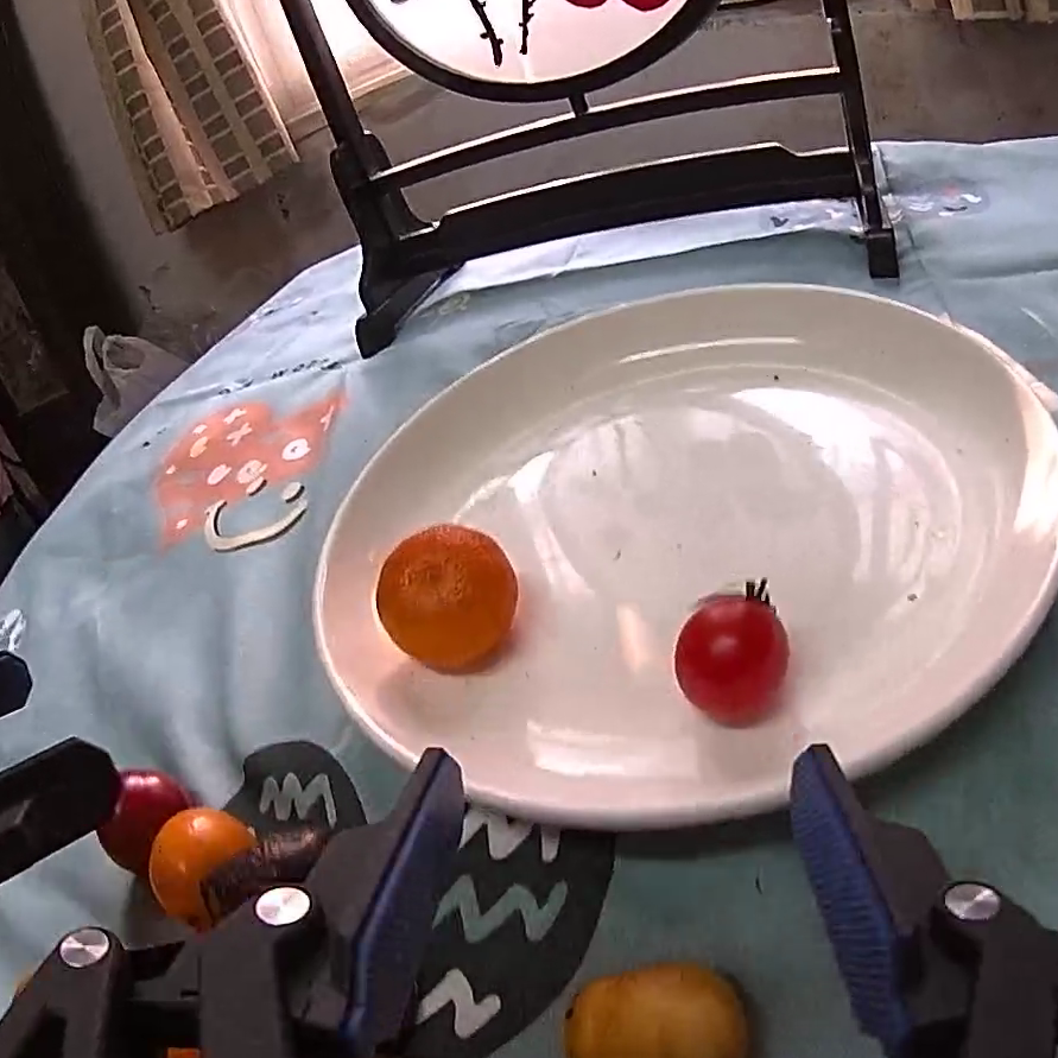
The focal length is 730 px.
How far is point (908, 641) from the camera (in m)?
0.196
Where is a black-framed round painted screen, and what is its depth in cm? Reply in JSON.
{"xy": [571, 40], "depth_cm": 36.3}
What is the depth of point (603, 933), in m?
0.166
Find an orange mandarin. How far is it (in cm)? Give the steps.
Location: (447, 596)
Edge pixels: (382, 563), (512, 628)
Span in pixels = √((512 - 382)² + (628 - 563)²) = 145 px
Physical span ≈ 4.7 cm
Distance = focal length × physical span / span in pixels = 730 × 4.7 / 145 = 23.7 cm
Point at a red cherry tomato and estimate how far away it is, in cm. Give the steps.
Location: (732, 656)
Edge pixels: (677, 680), (789, 639)
Span in pixels = √((789 - 677)² + (680 - 639)²) = 119 px
Physical span ≈ 3.0 cm
Distance = focal length × physical span / span in pixels = 730 × 3.0 / 119 = 18.4 cm
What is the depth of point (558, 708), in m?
0.212
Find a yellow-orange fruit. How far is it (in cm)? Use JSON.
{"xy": [657, 1041], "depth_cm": 11.8}
